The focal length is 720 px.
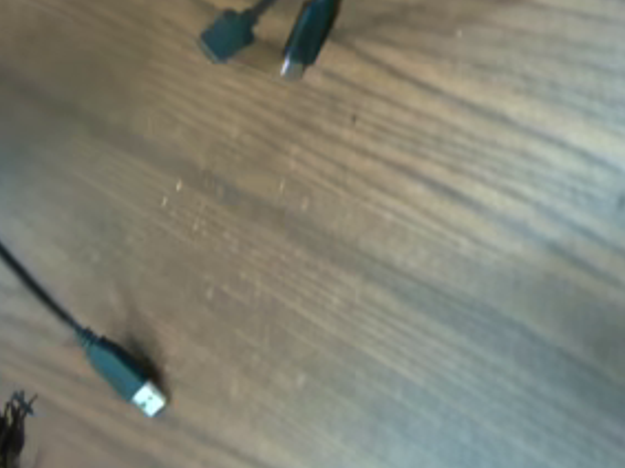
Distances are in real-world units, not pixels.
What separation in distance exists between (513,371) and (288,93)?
0.135m

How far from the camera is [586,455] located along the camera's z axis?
9.18 inches

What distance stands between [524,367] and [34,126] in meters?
0.263

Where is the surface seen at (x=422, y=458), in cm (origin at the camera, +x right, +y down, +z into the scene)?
(4.0, 8.0, 26.4)

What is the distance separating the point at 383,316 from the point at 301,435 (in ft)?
0.202

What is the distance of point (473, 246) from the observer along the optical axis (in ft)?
0.814

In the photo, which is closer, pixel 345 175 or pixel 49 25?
pixel 345 175

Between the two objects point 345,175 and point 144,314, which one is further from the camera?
point 144,314

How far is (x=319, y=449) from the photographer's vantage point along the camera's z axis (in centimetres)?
28.6

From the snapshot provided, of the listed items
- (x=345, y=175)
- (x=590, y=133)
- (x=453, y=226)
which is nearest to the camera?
(x=590, y=133)

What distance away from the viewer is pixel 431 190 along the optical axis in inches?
10.02

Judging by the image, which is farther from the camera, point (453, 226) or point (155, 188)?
point (155, 188)

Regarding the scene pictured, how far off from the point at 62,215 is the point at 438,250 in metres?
0.194

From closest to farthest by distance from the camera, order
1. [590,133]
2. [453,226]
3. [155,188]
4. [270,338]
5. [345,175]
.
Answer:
[590,133]
[453,226]
[345,175]
[270,338]
[155,188]

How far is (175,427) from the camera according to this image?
0.325 meters

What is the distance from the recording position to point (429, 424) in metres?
0.261

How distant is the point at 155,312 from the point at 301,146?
105mm

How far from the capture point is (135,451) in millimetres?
338

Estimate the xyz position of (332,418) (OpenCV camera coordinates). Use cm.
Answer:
(0.8, 7.0, 28.2)

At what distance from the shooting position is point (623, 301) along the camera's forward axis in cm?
22.3

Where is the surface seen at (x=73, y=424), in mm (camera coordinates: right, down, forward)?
(-114, 91, 359)

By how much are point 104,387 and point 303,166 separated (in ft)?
0.491

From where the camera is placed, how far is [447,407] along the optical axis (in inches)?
10.13
